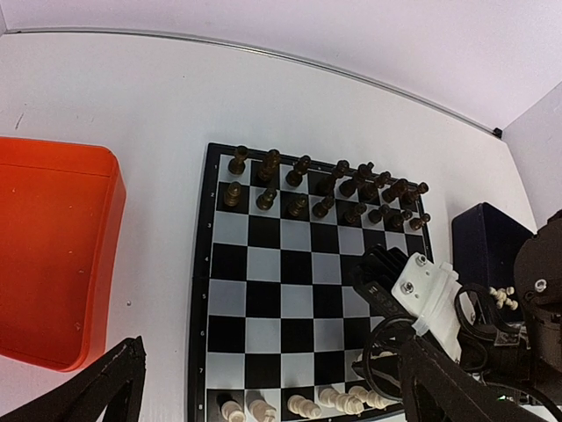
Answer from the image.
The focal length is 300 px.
Direction in the image for moving the orange tray at <61, 189> to the board at <282, 324>? Answer up or down.
down

The gripper won't move. Which way, right or left in this image, does the orange tray at <61, 189> have to travel to get in line with it?
right

Which side of the orange tray at <61, 189> is the board at <282, 324> on in the image, left or right?
right

